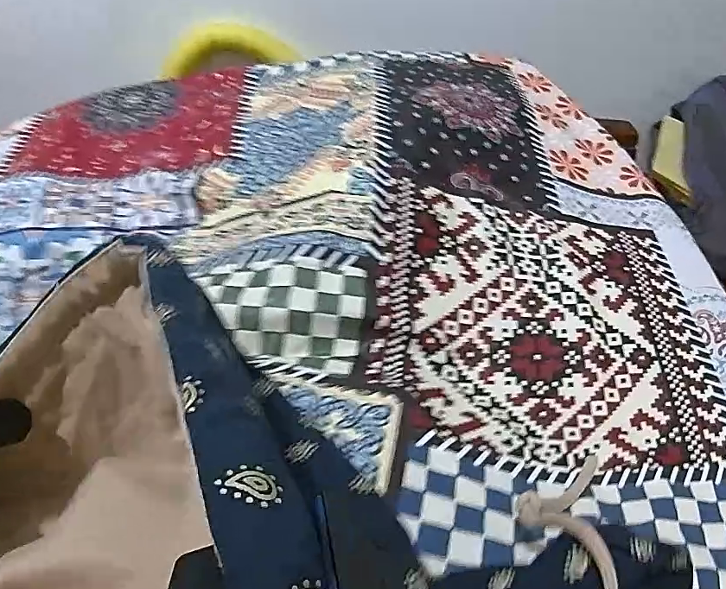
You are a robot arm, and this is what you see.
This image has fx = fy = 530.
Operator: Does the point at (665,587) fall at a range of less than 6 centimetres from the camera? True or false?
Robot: false
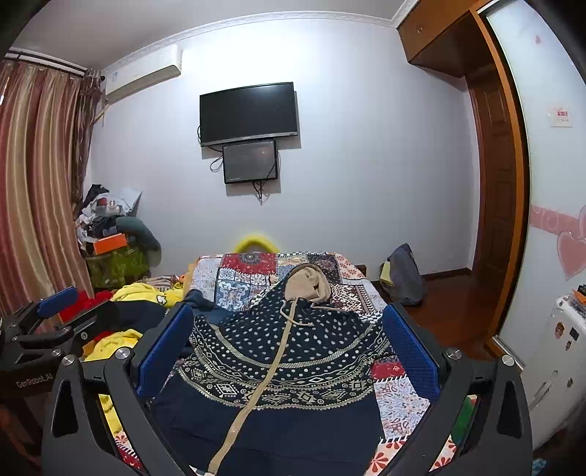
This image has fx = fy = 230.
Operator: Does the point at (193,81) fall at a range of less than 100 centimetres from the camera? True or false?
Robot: false
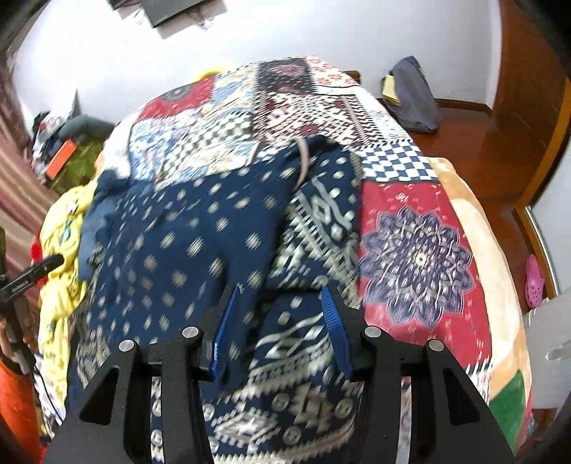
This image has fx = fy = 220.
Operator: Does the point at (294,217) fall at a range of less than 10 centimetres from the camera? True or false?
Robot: false
